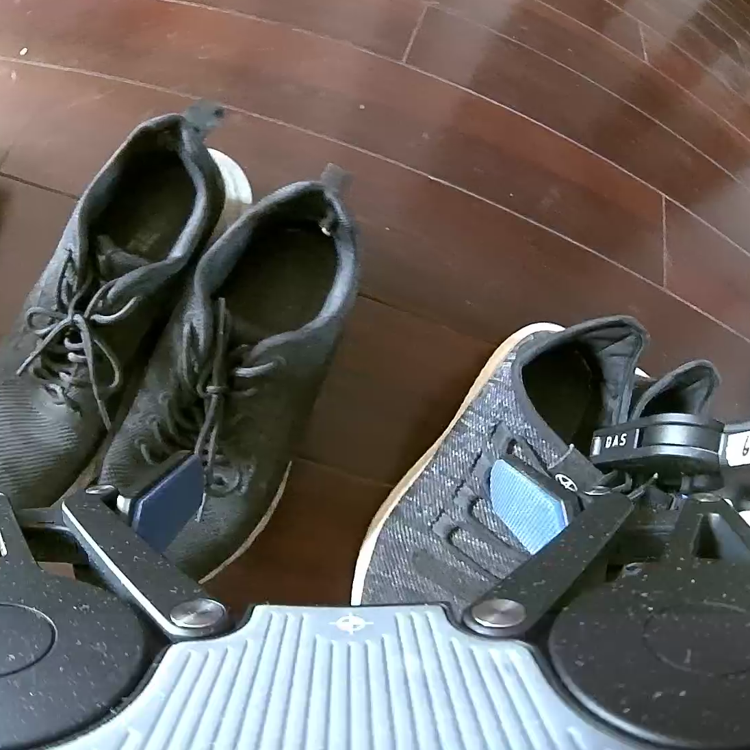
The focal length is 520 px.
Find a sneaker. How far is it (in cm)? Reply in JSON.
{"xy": [239, 363], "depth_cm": 27.2}
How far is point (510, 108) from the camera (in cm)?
45.8
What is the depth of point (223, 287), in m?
0.286
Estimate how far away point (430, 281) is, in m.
0.387
